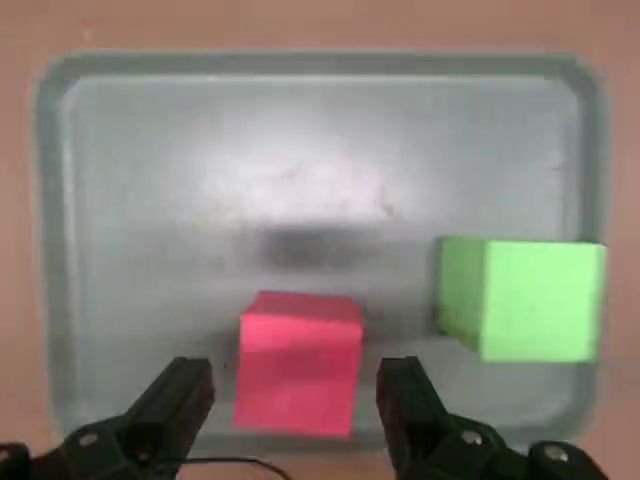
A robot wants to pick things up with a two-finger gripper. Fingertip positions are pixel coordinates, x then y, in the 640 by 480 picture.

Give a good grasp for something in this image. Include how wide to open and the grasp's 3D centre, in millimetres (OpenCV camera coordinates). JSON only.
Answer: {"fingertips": [[474, 357], [546, 222]], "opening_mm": 90, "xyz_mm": [110, 27, 227]}

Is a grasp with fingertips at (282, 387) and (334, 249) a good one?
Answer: No

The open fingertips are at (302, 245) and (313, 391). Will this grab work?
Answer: No

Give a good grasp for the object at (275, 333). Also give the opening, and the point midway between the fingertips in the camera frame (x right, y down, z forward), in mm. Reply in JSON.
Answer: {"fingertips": [[226, 348], [368, 360]], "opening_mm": 82, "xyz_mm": [-15, 64, 224]}

